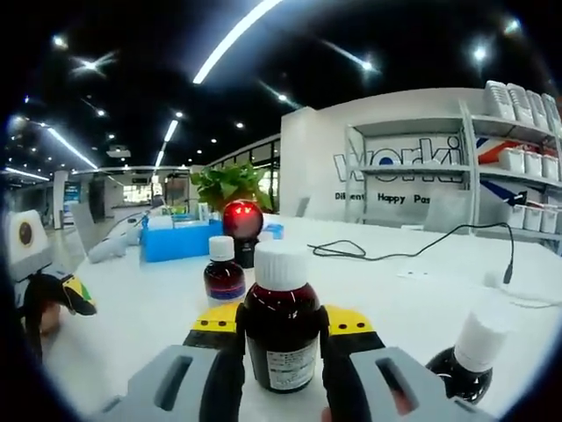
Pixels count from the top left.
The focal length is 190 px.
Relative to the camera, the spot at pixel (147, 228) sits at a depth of 36.9 cm.
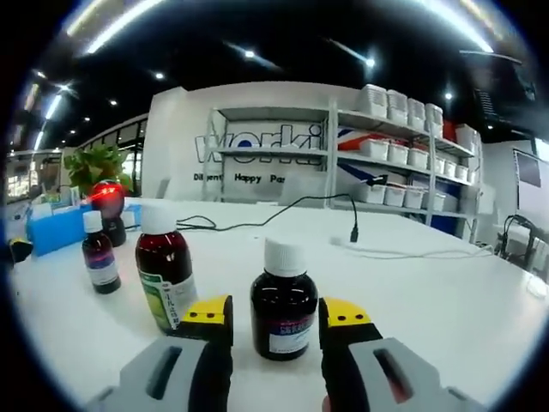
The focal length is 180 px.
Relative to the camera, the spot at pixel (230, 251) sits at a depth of 33.3 cm.
